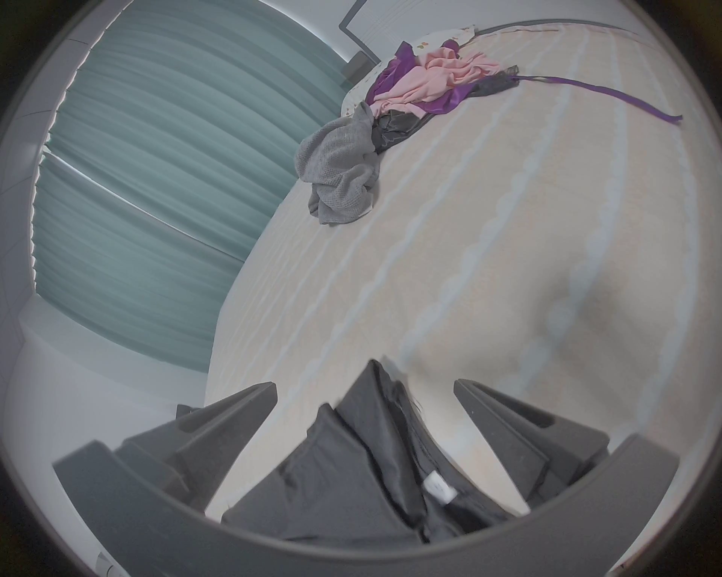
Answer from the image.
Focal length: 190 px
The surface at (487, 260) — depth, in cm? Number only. 12.9
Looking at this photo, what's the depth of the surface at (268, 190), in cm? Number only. 125.1
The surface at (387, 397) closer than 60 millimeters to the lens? nope
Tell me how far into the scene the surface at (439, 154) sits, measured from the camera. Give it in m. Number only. 0.213
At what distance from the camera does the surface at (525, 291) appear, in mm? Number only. 102
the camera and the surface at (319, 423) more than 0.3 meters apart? nope
